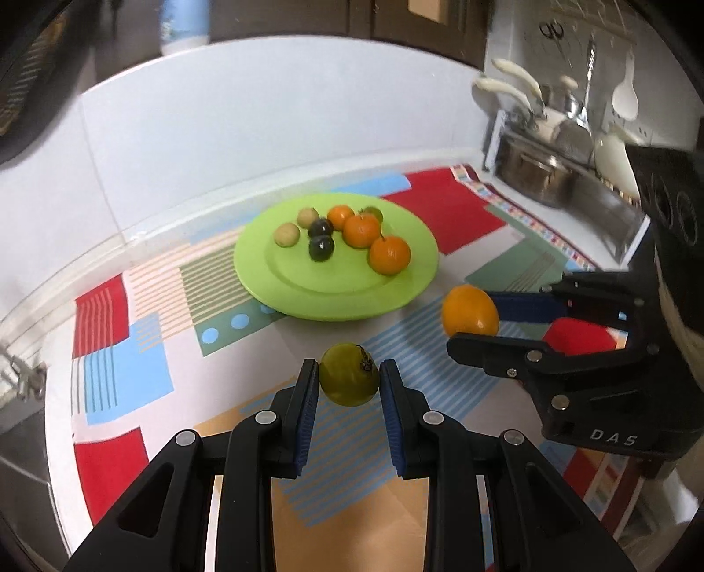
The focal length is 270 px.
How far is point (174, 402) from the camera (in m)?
0.173
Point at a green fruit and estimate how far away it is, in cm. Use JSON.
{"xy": [349, 374], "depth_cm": 11.1}
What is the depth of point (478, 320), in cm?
12.8
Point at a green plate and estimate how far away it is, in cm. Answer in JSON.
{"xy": [308, 295], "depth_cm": 23.9}
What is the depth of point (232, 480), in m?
0.051
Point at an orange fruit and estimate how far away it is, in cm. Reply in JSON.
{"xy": [470, 310], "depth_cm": 13.0}
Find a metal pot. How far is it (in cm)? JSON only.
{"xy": [535, 174], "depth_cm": 42.0}
